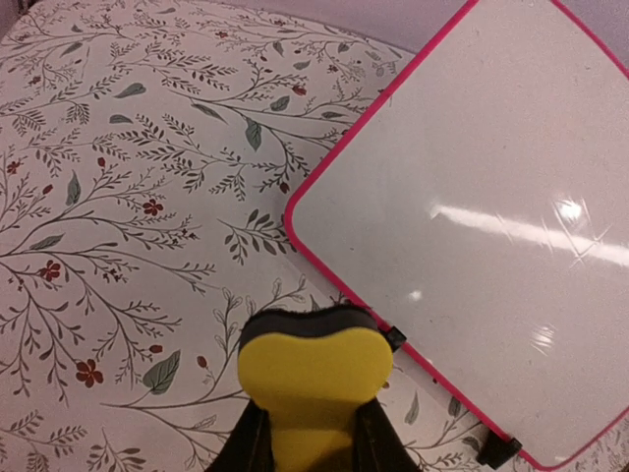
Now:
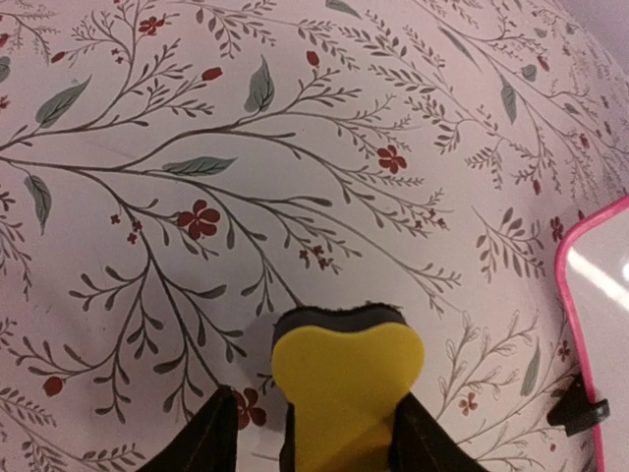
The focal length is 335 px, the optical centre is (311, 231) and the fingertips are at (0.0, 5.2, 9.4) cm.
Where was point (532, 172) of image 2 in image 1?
[278, 178]
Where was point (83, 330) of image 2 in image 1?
[2, 345]
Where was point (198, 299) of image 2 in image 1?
[55, 313]
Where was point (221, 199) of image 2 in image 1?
[60, 257]
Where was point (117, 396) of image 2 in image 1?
[23, 380]
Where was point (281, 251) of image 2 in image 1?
[93, 277]
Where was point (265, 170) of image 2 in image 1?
[80, 235]
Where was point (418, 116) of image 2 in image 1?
[170, 174]
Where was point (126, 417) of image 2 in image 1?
[29, 392]
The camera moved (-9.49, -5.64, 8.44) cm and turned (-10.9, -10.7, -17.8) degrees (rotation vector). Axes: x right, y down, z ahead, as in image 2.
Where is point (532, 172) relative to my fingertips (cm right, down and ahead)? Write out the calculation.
Match in image 1: (278, 178)
Lens distortion: too large to triangulate
Depth by eye ≈ 17.9 cm
Right of the camera ≈ 14.0 cm
Down from the camera ≈ -3.7 cm
Offset = (right, down, depth) - fingertips = (14.0, -3.7, 17.9) - (0.0, 5.2, 9.4) = (14.0, -8.9, 8.5) cm
If I closed now, would that point be between the fingertips? no
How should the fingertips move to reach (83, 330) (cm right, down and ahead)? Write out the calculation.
Match in image 1: (2, 345)
Lens distortion: too large to triangulate
Depth by eye ≈ 10.6 cm
Right of the camera ≈ -8.9 cm
Down from the camera ≈ 3.9 cm
Offset = (right, down, depth) - fingertips = (-8.9, 3.9, 10.6) - (0.0, 5.2, 9.4) = (-8.9, -1.3, 1.2) cm
If I closed now, would that point be between the fingertips? no
